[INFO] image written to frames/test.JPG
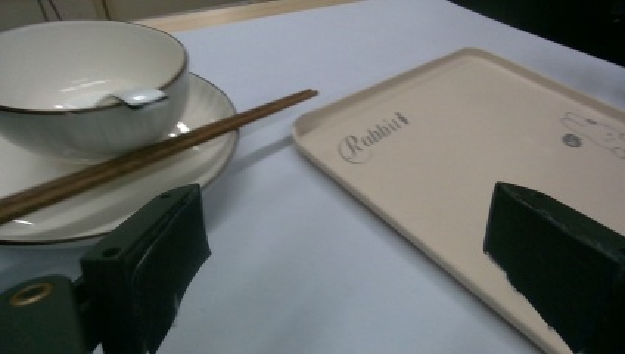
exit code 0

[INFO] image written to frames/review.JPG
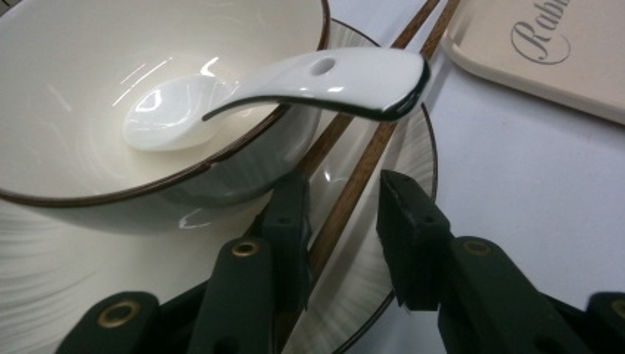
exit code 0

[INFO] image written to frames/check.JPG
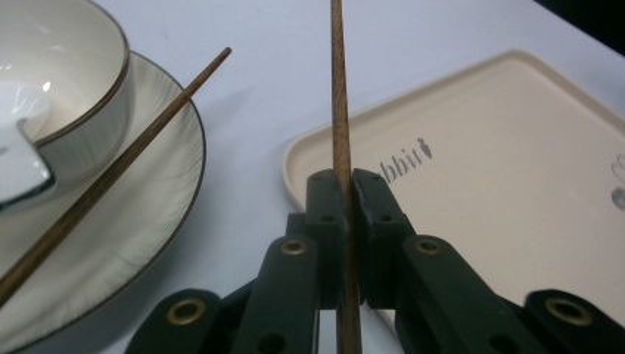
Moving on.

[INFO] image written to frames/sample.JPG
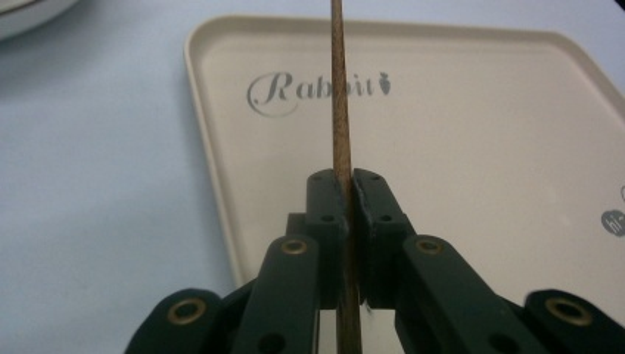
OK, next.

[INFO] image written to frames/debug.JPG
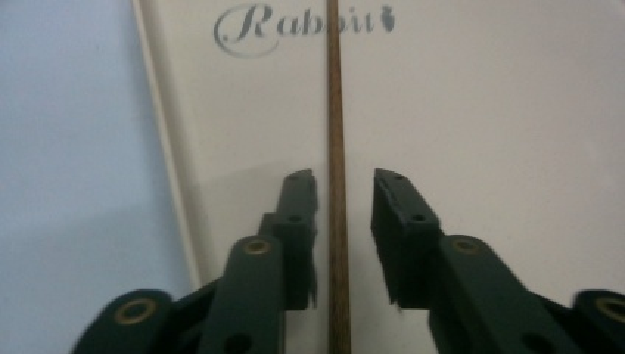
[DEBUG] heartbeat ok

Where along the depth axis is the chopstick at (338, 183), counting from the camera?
roughly 13 cm
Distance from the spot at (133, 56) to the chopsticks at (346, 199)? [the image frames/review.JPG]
roughly 11 cm
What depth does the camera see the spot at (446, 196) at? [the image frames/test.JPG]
roughly 25 cm
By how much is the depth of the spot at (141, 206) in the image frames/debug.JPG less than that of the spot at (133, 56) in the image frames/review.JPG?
3 cm
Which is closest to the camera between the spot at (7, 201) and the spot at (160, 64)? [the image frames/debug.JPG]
the spot at (7, 201)
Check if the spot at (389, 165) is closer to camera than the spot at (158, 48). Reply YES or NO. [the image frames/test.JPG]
NO
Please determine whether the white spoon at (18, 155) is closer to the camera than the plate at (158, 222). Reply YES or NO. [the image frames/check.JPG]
YES
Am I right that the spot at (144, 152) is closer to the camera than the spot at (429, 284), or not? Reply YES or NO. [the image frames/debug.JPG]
NO
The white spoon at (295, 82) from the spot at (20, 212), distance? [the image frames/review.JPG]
roughly 14 cm
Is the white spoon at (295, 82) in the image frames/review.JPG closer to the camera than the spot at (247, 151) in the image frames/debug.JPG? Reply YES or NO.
YES
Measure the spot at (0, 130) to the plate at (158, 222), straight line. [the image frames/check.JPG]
roughly 7 cm
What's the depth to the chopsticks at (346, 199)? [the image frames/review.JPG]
roughly 12 cm
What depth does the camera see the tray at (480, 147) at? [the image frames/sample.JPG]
roughly 22 cm
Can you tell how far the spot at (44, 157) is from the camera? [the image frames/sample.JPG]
roughly 13 cm
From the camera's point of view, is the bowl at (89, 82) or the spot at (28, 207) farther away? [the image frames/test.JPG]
the bowl at (89, 82)
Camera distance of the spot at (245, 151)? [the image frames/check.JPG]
roughly 21 cm
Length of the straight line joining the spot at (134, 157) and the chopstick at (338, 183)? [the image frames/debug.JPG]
roughly 8 cm
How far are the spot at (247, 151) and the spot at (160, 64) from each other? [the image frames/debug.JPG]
roughly 5 cm
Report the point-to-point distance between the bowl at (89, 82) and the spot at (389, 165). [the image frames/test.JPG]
roughly 24 cm
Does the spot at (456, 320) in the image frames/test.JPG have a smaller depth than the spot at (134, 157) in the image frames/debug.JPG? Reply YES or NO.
NO
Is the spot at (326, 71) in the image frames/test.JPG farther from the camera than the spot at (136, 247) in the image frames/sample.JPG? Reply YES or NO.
YES
